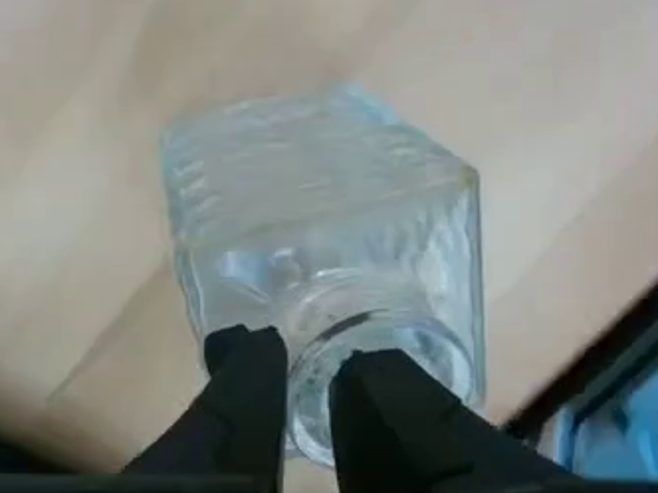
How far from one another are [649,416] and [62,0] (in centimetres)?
21.9

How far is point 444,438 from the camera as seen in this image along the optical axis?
0.223 ft

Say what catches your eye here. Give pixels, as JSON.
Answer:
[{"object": "clear square vase", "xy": [326, 238]}]

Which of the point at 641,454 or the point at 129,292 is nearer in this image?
the point at 129,292

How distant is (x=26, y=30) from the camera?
0.14 metres

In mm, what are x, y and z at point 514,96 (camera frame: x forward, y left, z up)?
(174, -47, 39)

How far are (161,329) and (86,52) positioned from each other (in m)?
0.08

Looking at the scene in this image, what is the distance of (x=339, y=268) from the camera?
0.390 ft

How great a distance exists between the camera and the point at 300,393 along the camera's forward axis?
0.326ft

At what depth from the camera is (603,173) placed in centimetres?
19.2

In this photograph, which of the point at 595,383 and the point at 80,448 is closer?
the point at 80,448

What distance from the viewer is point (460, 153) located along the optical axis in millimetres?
178

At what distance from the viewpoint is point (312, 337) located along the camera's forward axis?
0.10m

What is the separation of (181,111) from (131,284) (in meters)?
0.05

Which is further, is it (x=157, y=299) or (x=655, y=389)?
(x=655, y=389)

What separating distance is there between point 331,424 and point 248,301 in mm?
32

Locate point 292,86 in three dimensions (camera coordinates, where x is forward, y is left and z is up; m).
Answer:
(0.158, 0.009, 0.040)

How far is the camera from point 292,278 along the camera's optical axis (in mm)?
117
